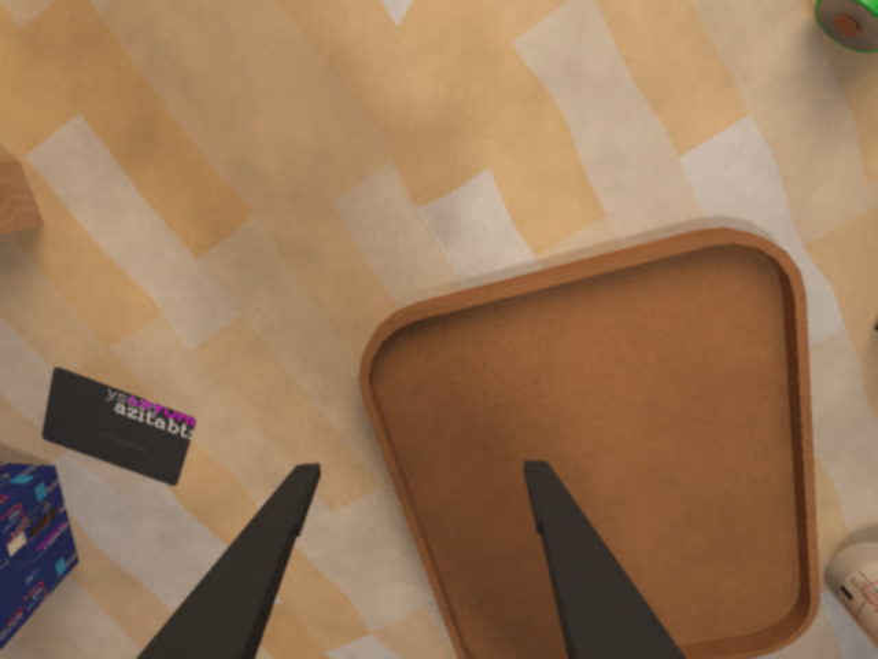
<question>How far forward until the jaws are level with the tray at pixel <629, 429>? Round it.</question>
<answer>12 centimeters.</answer>
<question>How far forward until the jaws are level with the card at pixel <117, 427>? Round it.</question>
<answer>13 centimeters.</answer>
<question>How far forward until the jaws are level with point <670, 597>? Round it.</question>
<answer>12 centimeters.</answer>
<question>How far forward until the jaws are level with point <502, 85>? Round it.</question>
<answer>13 centimeters.</answer>
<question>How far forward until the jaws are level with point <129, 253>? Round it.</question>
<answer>13 centimeters.</answer>
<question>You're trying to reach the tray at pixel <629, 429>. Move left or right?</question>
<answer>Right.</answer>
